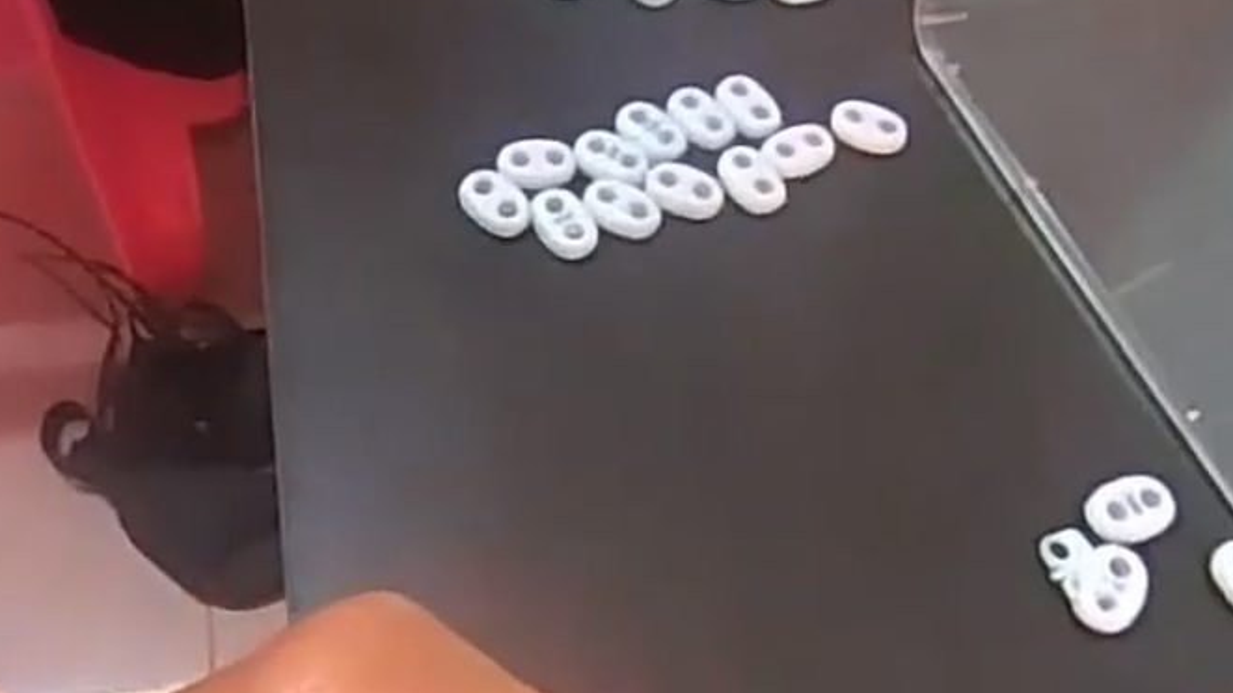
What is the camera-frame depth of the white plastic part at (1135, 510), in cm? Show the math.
Edges: (1082, 510), (1177, 510)
Real span across the view ≈ 2.4 cm
Span in the image = 1177 - 1082 = 95 px
Focal length ≈ 1380 px
Depth = focal length * real span / span in the image = 1380 * 2.4 / 95 = 34.9 cm
